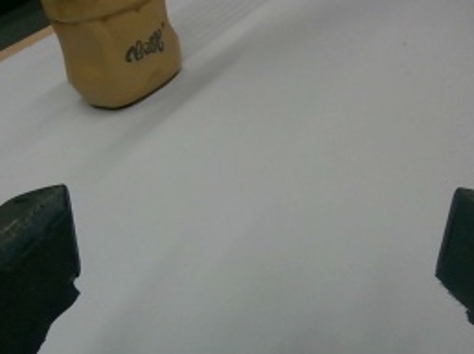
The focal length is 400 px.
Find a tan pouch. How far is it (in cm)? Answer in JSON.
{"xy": [116, 35], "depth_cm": 24.9}
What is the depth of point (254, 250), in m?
0.174
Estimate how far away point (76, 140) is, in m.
0.264
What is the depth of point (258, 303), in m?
0.156
